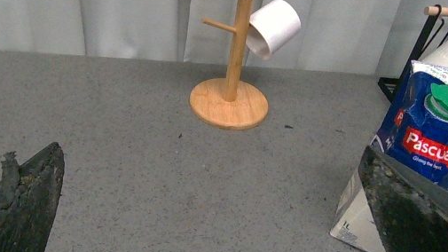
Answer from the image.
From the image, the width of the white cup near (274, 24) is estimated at 6.3 cm.
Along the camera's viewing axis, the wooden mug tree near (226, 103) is 58.3 cm out.
